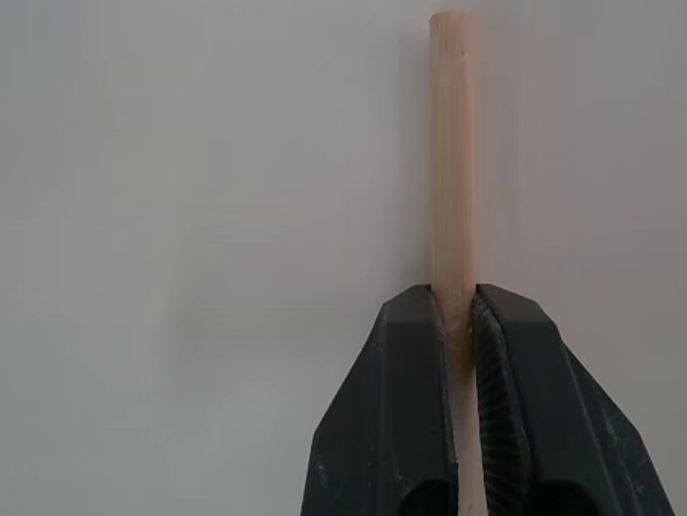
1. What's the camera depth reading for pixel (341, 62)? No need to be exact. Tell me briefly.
The camera is 0.10 meters from pixel (341, 62).
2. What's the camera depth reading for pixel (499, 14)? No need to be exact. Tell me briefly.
The camera is 0.10 meters from pixel (499, 14).
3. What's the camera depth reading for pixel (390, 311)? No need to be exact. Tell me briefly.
The camera is 0.08 meters from pixel (390, 311).
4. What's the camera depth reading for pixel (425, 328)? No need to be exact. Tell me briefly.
The camera is 0.08 meters from pixel (425, 328).
